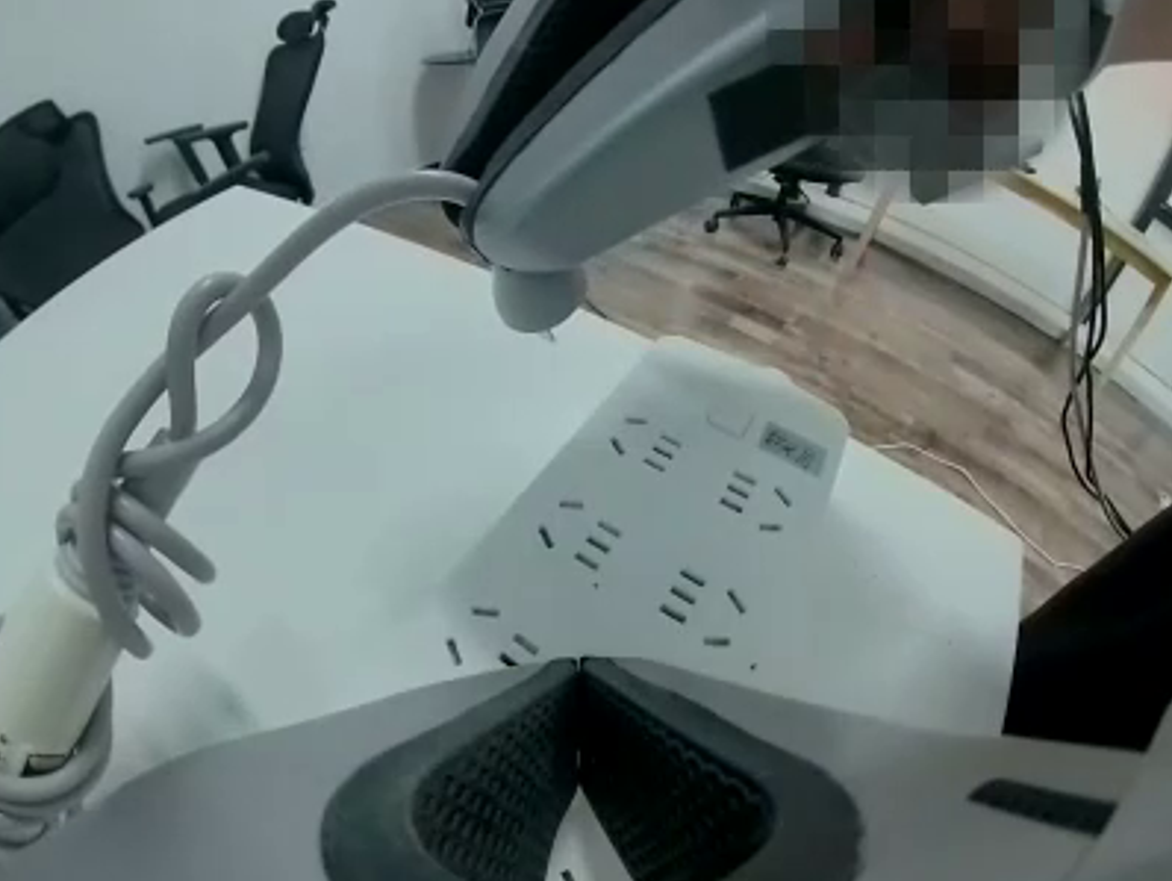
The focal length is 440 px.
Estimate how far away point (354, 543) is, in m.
0.162
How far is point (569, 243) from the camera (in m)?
0.082
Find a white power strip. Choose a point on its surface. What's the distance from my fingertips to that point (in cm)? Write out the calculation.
Where the fingertips would meet: at (599, 645), depth ≈ 11.0 cm
White power strip: at (661, 531), depth ≈ 12.9 cm
Forward = object depth − fingertip depth = 12.9 − 11.0 = 1.9 cm
Right of the fingertips ≈ 2.0 cm
Down from the fingertips ≈ -2.7 cm
Total distance = √(forward² + right² + down²) = √(1.9² + 2.0² + (-2.7)²) = 3.9 cm
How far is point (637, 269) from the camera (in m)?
1.818
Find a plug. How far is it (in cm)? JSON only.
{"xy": [528, 296], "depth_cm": 10.1}
